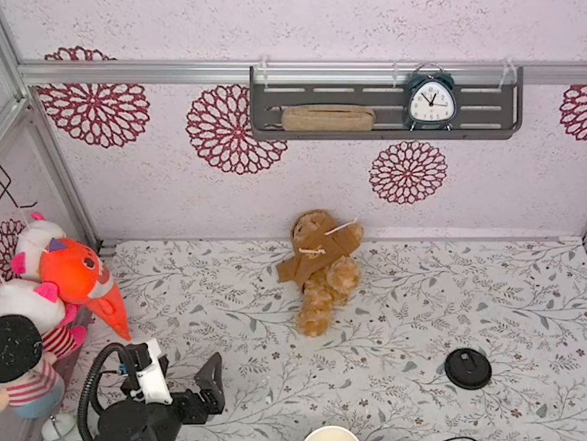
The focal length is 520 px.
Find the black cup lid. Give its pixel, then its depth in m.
(467, 368), 1.007 m
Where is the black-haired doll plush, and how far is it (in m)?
(10, 353), 0.784 m
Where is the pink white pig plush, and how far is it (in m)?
(24, 294), 0.858 m
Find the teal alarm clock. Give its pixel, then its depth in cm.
(431, 102), 91.6 cm
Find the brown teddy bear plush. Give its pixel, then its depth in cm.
(322, 259), 109.1 cm
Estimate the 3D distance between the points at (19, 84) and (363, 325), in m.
0.783
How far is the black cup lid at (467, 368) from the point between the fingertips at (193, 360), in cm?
52.1
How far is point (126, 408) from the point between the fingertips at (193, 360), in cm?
19.0
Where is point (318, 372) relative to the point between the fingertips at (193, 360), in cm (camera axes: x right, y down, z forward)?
19.1, 5.1, 21.0
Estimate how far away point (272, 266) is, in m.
1.186
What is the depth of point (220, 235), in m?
1.264
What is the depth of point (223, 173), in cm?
113.9
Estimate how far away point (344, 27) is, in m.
0.905
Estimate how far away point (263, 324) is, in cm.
109.3
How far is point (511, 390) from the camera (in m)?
0.996
